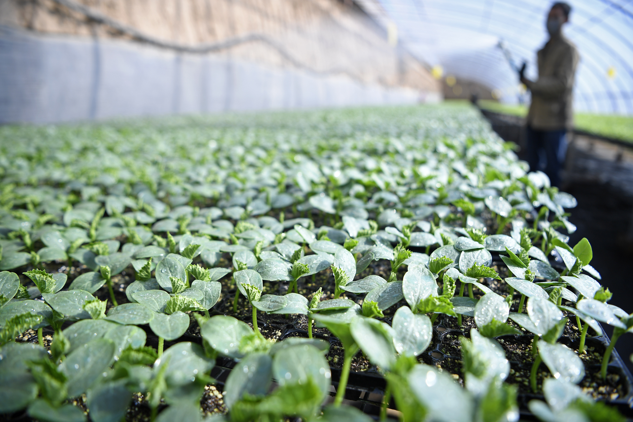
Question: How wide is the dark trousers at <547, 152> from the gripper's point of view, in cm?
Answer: 43.7

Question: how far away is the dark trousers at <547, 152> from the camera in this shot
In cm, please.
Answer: 342.3

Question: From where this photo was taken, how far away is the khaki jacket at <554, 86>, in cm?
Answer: 304.7

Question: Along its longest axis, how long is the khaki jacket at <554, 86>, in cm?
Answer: 68.9

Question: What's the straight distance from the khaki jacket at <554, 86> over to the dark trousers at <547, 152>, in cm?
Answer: 57.6

